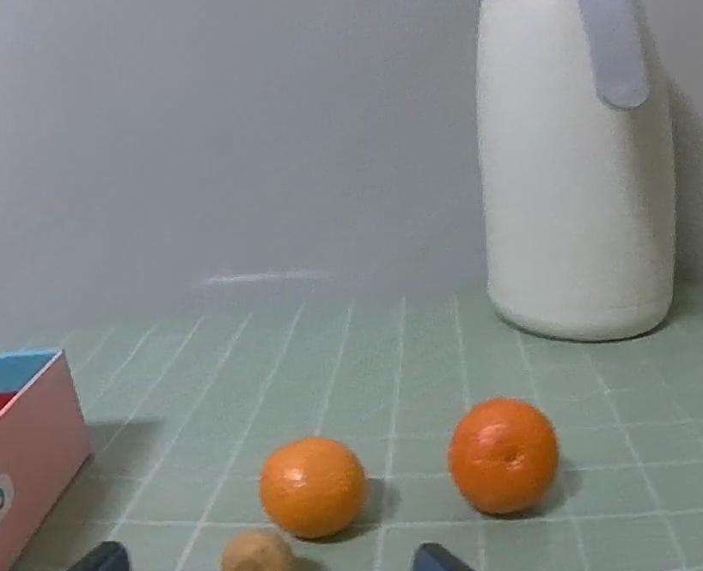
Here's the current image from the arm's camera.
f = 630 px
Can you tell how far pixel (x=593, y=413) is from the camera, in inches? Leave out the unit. 12
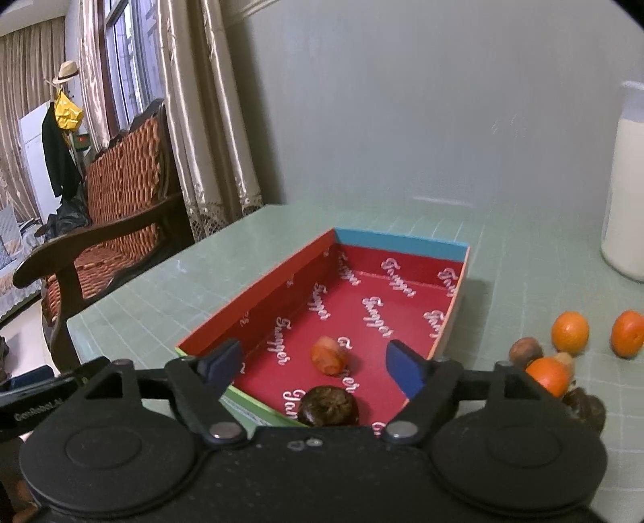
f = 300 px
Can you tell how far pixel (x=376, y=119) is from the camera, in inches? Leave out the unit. 20
